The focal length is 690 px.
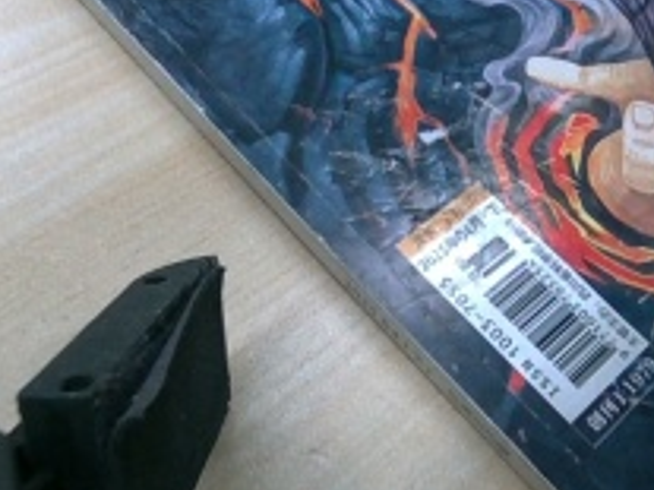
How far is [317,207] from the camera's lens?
0.133 metres

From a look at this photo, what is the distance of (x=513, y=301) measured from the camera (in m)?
0.123

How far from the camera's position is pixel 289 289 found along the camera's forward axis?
0.417 ft

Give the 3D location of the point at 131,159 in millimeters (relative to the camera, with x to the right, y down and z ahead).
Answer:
(-38, -17, 141)

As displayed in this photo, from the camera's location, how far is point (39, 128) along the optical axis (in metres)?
0.145

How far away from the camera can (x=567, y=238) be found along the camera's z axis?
12.9cm

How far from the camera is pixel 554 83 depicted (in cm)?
14.2

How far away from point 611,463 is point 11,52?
0.477 ft

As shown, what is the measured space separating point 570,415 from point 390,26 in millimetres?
89

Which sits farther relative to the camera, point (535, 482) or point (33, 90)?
point (33, 90)

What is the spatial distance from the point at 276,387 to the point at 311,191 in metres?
0.039

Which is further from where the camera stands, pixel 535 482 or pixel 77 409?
pixel 535 482

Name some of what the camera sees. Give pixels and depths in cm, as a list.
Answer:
- magazine [627,105]: 13.9 cm

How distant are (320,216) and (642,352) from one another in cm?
6.4

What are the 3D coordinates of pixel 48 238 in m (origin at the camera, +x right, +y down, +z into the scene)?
(-0.050, -0.001, 0.132)

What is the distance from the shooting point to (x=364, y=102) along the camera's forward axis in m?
0.142

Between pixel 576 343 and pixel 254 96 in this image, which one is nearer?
pixel 576 343

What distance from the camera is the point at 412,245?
129mm
